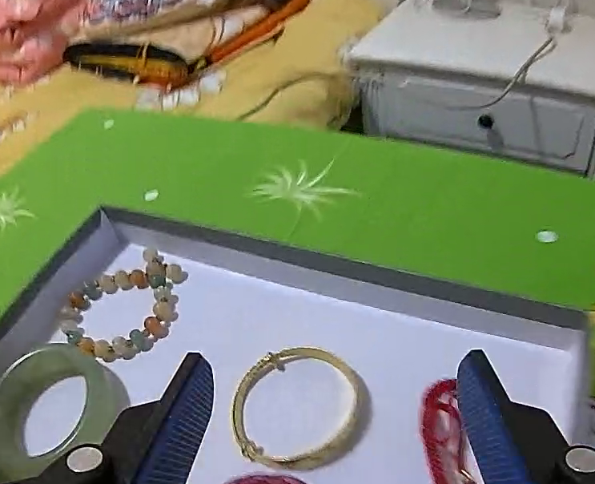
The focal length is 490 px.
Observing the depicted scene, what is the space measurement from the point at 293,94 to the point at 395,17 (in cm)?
34.3

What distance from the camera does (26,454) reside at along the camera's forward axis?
0.209 metres

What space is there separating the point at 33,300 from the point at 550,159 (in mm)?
837

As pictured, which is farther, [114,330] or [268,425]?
[114,330]

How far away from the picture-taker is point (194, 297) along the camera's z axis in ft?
0.910

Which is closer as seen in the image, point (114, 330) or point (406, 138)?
point (114, 330)

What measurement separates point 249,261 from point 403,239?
91 millimetres

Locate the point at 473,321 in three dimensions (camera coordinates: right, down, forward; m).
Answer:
(0.084, 0.039, 0.226)

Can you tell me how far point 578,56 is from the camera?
29.79 inches

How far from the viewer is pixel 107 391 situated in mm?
224

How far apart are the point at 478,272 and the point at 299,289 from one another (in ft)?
0.325

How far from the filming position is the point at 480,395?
9.4cm

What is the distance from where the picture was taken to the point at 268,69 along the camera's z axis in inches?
34.84

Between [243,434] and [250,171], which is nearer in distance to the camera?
[243,434]

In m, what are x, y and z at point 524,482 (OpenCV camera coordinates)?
(0.036, 0.039, 0.067)

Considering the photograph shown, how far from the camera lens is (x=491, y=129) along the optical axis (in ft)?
2.690

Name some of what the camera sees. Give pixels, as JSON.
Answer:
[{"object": "pale green jade bangle", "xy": [54, 412]}, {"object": "thin round gold bangle", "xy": [295, 405]}]

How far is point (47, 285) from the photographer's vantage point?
0.900 ft
